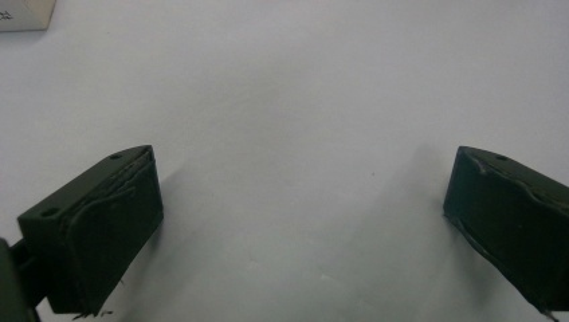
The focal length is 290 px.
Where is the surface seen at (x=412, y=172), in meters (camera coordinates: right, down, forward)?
(0.045, 0.004, 0.103)

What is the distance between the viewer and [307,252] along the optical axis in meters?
0.092

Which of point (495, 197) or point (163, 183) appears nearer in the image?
point (495, 197)

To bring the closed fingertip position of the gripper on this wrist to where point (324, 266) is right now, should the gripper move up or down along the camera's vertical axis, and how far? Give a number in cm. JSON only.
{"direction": "down", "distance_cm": 3.1}

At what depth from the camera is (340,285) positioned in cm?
8.8

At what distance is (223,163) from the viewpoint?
0.338 ft

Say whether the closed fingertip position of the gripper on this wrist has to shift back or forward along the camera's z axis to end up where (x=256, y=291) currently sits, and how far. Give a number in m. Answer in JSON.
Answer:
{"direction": "back", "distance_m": 0.024}

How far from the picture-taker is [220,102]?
11.2 centimetres

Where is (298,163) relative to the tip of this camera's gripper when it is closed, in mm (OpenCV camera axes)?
(-5, -1, -8)

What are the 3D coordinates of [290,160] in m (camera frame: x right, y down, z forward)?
(0.002, 0.000, 0.104)

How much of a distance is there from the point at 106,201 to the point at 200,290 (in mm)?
41

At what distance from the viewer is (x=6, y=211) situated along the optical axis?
95mm

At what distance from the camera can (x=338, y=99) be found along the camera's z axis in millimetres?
114

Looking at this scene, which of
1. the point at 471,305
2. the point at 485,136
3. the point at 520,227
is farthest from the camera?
the point at 485,136

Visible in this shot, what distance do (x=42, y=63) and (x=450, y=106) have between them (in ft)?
0.542

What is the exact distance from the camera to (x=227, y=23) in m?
0.128

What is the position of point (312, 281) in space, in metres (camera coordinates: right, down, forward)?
(0.008, 0.037, 0.089)

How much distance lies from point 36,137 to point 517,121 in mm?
181

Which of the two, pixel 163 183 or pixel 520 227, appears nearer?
pixel 520 227

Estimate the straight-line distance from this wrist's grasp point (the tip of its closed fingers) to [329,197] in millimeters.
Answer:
17

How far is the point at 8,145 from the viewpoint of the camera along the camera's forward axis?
104mm

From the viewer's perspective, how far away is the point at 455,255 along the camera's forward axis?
0.092 metres

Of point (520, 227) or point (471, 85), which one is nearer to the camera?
point (520, 227)

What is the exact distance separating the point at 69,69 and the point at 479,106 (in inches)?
6.51

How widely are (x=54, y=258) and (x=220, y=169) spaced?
55 mm

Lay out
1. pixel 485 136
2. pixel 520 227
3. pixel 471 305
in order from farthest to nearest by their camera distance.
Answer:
pixel 485 136, pixel 471 305, pixel 520 227
